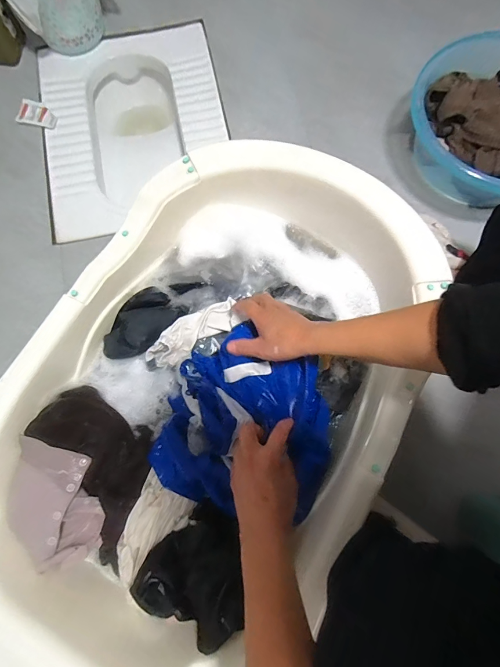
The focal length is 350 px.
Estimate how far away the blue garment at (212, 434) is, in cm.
52.2
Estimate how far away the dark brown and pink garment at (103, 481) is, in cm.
50.5
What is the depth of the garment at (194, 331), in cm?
59.2
